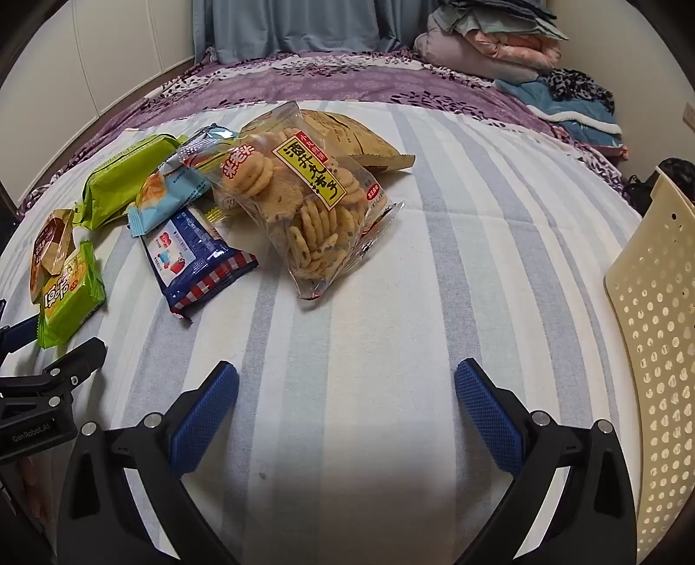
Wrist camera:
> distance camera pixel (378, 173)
18.8 cm.
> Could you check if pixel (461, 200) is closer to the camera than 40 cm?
Yes.
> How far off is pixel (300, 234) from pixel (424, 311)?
6.9 cm.
